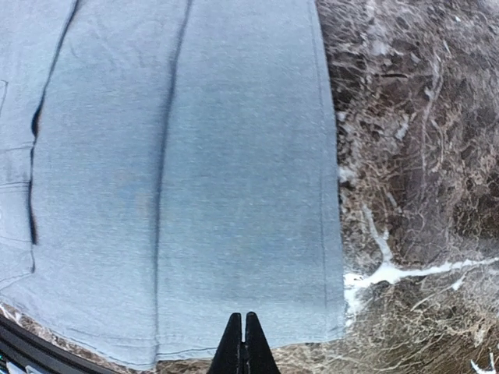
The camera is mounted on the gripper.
**Question:** Which side of the fingers is the grey cloth at pixel (182, 173) on, and how far over? In cm, please. Positive means left.
**Answer:** 3.4

**Question:** From the gripper's perspective, how far above or below its aim is the grey cloth at pixel (182, 173)? In cm, please. Use signs: + is down.
**Answer:** -3.1

**Question:** How far from the camera would you say the grey cloth at pixel (182, 173) is? In cm, please.
**Answer:** 14.8

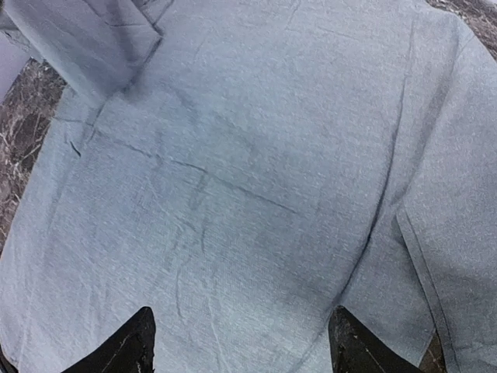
**Question:** Which side of the fingers is the grey cloth at pixel (290, 166) on, and how far over? In cm, please. Count left as positive.
**Answer:** -3.3

**Question:** From the gripper's perspective, how far above or below its aim is the grey cloth at pixel (290, 166)? In cm, please. Count down as positive.
**Answer:** -2.3

**Question:** How far from the camera would you say the grey cloth at pixel (290, 166) is? In cm, please.
**Answer:** 17.8

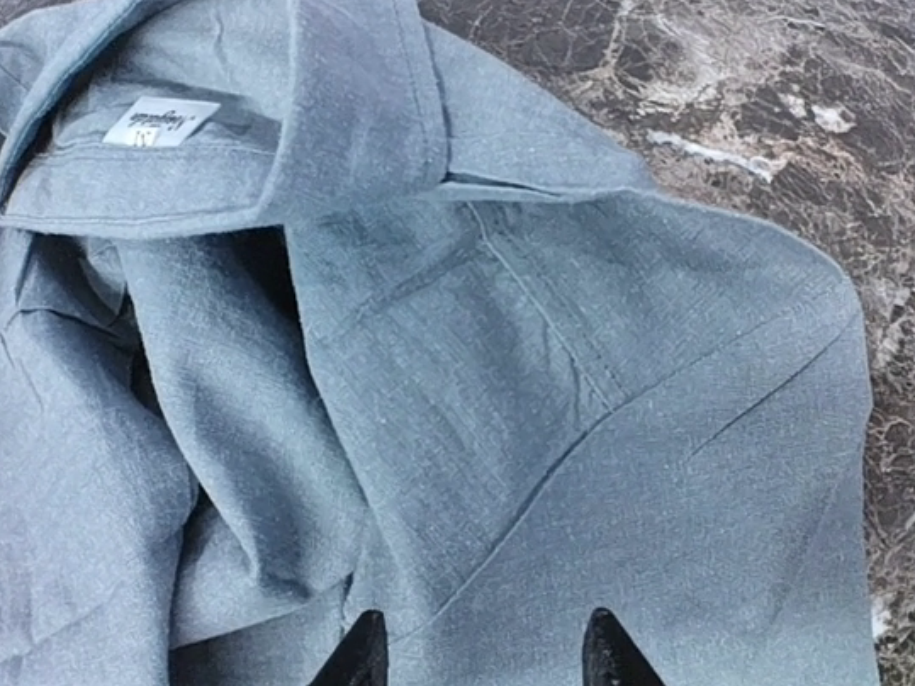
**Question:** Which side of the fingers is the small white label at pixel (157, 123) on, and how far over? In cm, please. Positive means left.
**Answer:** 9.7

**Question:** From the gripper's perspective, how far above or below its aim is the small white label at pixel (157, 123)? In cm, please. Positive means down.
**Answer:** -8.3

**Question:** How far from the camera would you say the small white label at pixel (157, 123) is? In cm, please.
**Answer:** 14.4

